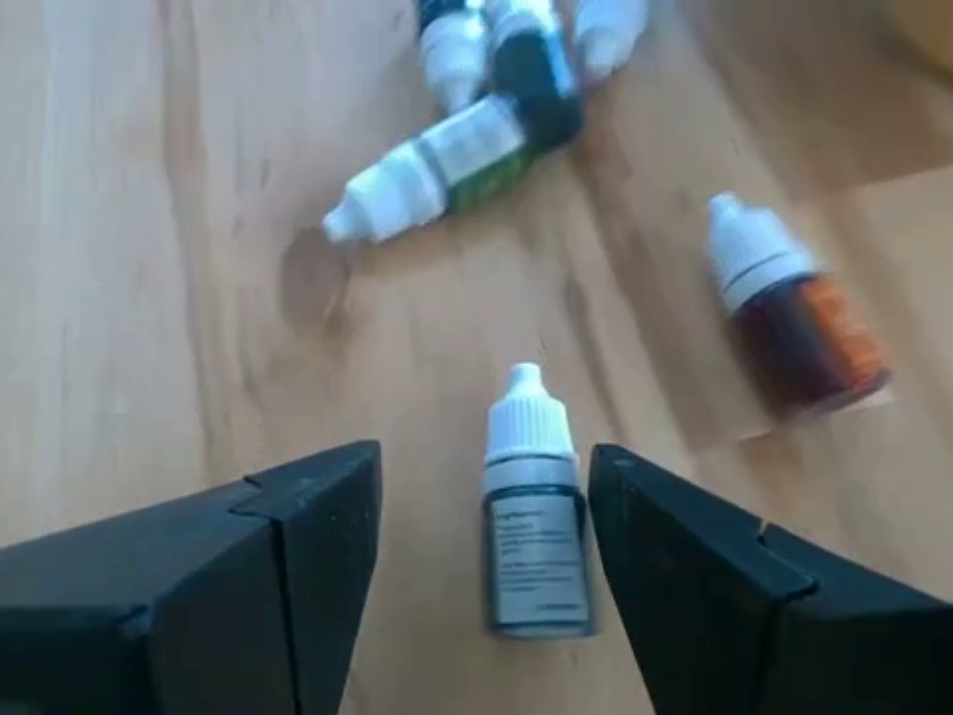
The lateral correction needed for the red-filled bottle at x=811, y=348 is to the right.
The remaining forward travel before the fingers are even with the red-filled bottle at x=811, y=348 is 1.4 centimeters.
